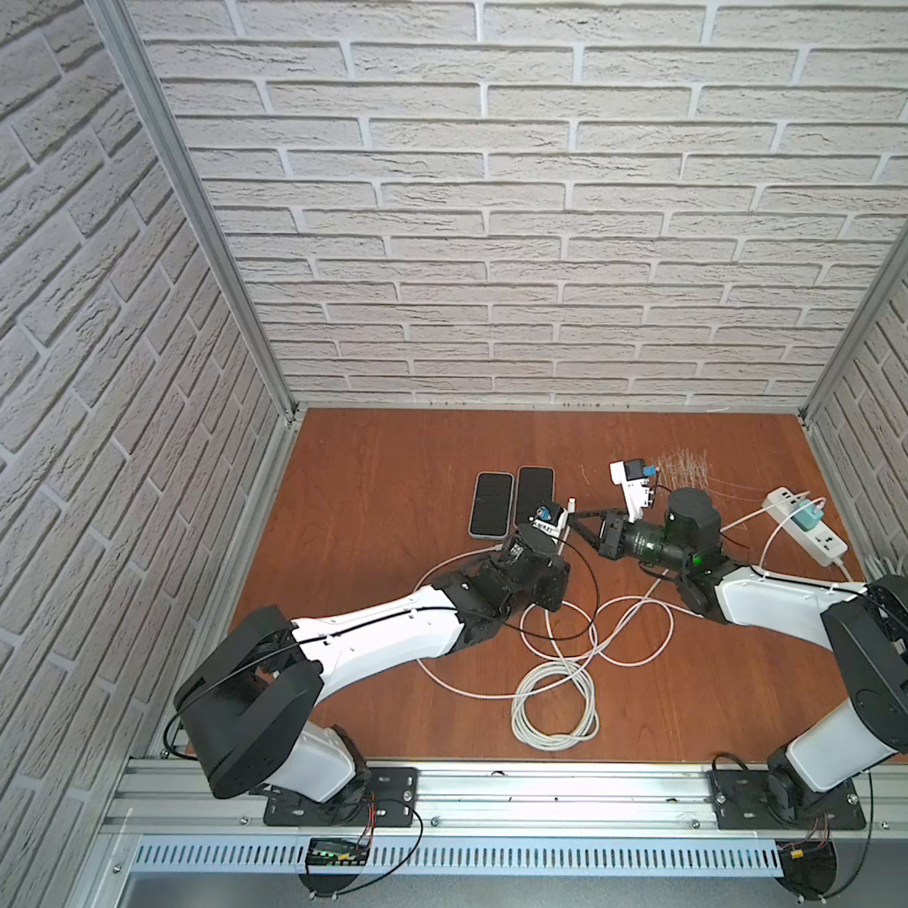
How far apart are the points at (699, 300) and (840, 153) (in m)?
0.307
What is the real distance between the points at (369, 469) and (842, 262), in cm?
97.7
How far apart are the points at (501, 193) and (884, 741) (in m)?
0.877
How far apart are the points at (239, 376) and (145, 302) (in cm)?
28.3
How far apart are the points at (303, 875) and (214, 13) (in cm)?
112.2
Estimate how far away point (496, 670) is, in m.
0.871
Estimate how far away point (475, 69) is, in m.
0.763
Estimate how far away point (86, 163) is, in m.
0.685
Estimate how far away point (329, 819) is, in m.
0.677
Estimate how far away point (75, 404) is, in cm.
66.9
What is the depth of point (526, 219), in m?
0.935
